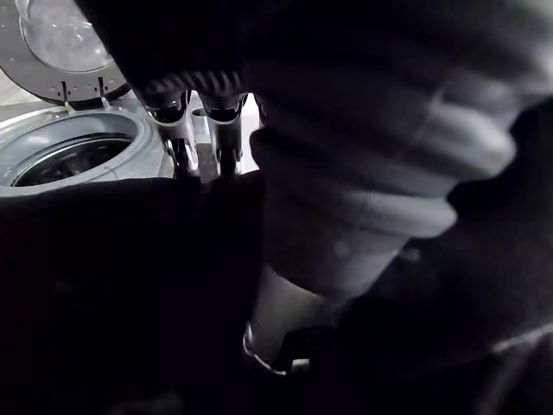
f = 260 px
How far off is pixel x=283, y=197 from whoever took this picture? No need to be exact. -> 6 cm
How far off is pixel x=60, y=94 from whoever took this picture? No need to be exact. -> 59 cm
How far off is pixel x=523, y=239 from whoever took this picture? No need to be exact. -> 6 cm
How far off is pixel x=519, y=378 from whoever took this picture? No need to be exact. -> 8 cm
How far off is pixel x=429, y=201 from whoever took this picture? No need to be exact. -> 6 cm
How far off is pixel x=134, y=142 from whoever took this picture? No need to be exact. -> 46 cm
